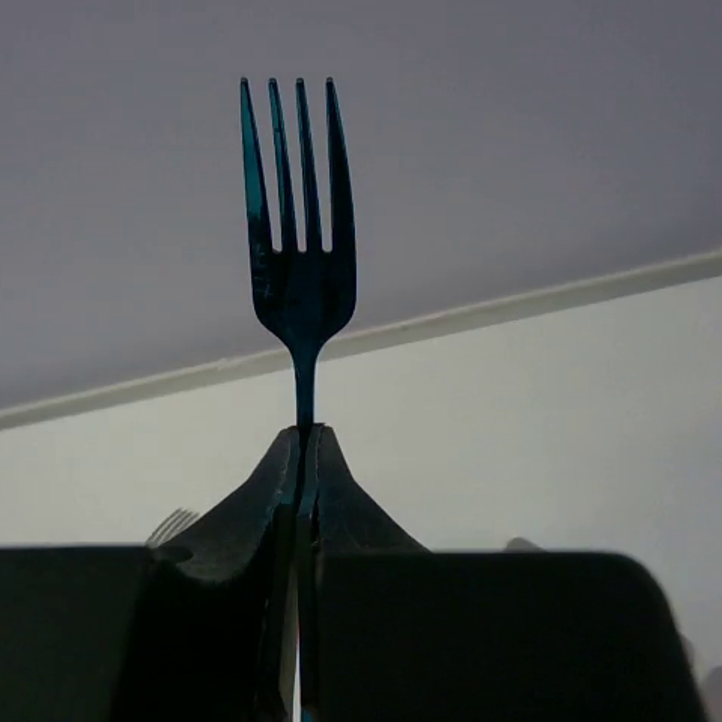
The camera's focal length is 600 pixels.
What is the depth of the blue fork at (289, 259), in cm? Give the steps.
Actual size ≈ 2.2 cm
Edges: (250, 262), (353, 255)
Size in the image = √((353 − 250)² + (262 − 255)²) = 103 px
Depth = focal length × actual size / size in the image = 600 × 2.2 / 103 = 12.8 cm
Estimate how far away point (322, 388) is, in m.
0.566
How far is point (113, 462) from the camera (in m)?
0.586
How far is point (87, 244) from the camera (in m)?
0.539
